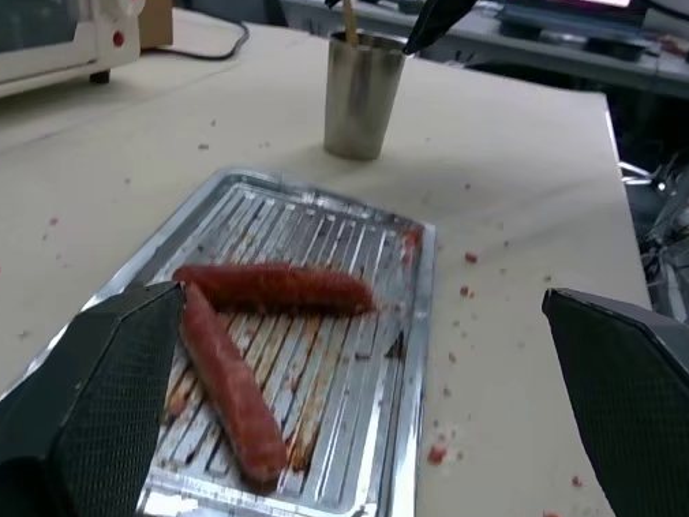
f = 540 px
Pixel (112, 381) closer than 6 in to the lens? yes
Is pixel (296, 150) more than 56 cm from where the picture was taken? no
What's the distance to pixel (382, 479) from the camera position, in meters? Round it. 0.18 m
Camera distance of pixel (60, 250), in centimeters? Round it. 26 cm
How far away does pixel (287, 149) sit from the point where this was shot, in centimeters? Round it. 43 cm
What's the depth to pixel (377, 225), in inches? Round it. 13 in
